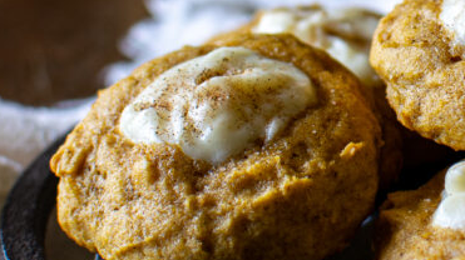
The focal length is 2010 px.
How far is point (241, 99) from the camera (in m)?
0.375
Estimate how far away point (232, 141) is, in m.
0.372
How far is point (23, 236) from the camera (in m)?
0.379
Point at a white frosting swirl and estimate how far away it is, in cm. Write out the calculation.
Location: (218, 104)
Endpoints: (118, 124), (313, 85)
Apparent size = √((313 - 118)² + (124 - 85)²) = 199 px
True size ≈ 3.7 cm
Depth = focal length × true size / apparent size = 2010 × 3.7 / 199 = 37.4 cm
